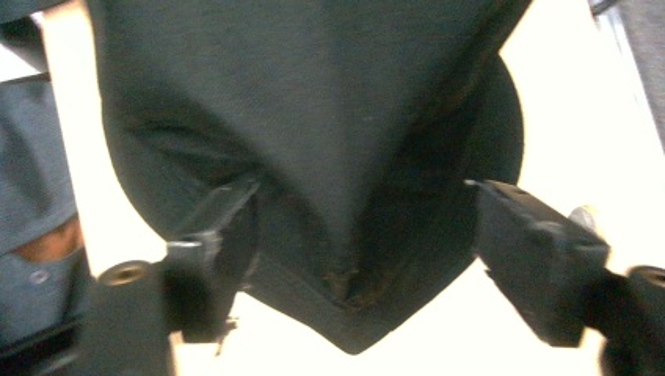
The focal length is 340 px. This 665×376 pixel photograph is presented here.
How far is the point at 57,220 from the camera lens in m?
0.359

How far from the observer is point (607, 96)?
0.381 metres

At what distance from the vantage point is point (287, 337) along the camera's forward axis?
0.343 m

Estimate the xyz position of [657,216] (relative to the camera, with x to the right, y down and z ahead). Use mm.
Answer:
(357, 32, 371)

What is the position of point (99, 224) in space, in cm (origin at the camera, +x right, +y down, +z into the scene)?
(-23.8, 3.8, 34.7)

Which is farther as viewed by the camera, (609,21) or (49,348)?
(609,21)

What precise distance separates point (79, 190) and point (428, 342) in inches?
15.48

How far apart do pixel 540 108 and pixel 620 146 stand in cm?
9.8

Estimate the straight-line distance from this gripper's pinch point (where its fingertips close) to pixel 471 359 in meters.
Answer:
0.322

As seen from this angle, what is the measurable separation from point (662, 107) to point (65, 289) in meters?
1.546

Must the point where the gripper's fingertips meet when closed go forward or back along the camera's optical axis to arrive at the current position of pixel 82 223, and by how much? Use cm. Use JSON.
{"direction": "forward", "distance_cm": 23.4}

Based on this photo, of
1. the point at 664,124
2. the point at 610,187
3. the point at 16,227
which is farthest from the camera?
the point at 664,124

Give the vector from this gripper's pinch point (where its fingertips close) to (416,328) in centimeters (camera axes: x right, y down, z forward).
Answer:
(7.8, 13.8, 23.7)

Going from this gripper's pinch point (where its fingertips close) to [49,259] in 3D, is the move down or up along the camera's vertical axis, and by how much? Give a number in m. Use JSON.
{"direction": "down", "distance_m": 0.066}

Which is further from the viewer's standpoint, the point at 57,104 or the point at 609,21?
the point at 609,21

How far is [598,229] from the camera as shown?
1.203ft

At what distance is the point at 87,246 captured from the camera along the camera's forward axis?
0.346 metres

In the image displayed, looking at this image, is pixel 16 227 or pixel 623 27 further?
pixel 623 27

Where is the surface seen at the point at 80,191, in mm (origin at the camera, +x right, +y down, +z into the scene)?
(-259, 4, 349)

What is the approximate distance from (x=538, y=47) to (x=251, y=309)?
0.425m

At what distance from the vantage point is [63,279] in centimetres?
34.3

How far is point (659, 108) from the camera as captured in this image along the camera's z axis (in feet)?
3.514

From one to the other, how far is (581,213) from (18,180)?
599mm

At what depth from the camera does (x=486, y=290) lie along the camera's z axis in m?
0.357

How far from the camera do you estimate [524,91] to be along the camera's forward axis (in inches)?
14.85

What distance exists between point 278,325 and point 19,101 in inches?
15.47

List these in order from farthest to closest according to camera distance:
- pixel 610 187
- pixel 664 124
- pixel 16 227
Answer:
pixel 664 124 → pixel 610 187 → pixel 16 227
